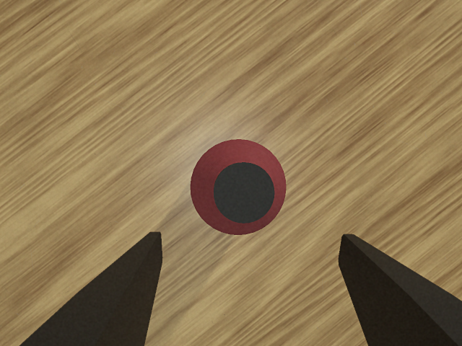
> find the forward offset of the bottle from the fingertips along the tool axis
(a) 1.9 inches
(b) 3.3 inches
a
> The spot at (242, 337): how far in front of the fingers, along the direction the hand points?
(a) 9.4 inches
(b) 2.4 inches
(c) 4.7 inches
c
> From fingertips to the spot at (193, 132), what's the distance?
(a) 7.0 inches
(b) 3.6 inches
a
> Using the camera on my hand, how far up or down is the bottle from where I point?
0.1 inches up.
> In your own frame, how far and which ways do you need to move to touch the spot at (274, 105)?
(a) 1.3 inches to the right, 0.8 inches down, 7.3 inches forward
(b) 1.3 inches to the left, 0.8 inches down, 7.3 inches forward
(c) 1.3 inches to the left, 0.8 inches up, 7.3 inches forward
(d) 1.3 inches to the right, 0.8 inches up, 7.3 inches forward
d
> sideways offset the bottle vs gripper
0.1 inches to the left.
